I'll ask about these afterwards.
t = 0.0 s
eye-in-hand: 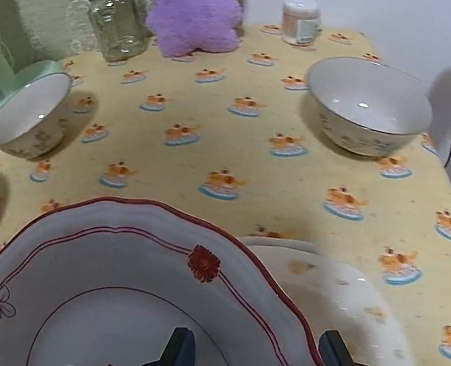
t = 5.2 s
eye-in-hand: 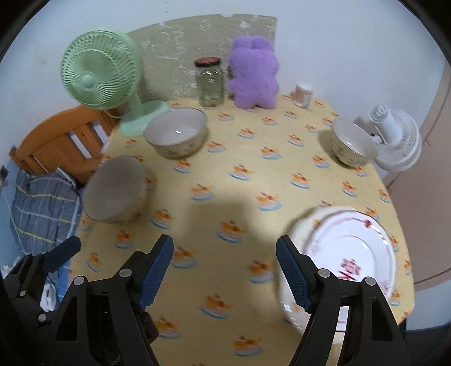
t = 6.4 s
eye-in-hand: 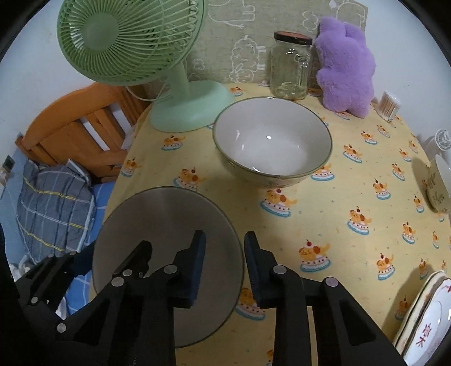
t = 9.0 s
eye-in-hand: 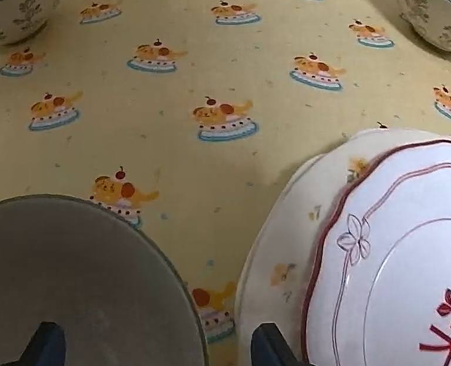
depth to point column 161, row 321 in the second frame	19.2 cm
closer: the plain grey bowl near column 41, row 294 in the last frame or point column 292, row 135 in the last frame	the plain grey bowl near column 41, row 294 in the last frame
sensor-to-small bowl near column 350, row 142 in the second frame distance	32.4 cm
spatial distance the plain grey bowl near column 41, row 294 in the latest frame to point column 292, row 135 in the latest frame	16.7 cm
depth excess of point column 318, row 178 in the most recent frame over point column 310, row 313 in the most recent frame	3.5 cm
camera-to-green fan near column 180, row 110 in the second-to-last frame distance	28.5 cm
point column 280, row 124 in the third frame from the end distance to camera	40.8 cm
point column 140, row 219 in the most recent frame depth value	19.3 cm
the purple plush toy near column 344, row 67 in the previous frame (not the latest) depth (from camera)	20.1 cm
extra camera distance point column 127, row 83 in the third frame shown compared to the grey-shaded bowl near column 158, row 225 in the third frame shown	4.0 cm
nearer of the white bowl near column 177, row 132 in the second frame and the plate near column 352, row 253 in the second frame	the plate
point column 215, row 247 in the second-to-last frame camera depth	12.0 cm
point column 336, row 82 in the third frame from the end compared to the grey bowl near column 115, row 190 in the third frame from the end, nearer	the grey bowl near column 115, row 190 in the third frame from the end
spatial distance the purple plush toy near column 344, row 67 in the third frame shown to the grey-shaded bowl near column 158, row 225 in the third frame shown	39.2 cm
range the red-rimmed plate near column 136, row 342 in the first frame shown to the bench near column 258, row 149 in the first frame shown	24.2 cm
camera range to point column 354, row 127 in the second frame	31.0 cm
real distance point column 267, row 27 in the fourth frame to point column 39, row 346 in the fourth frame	27.1 cm
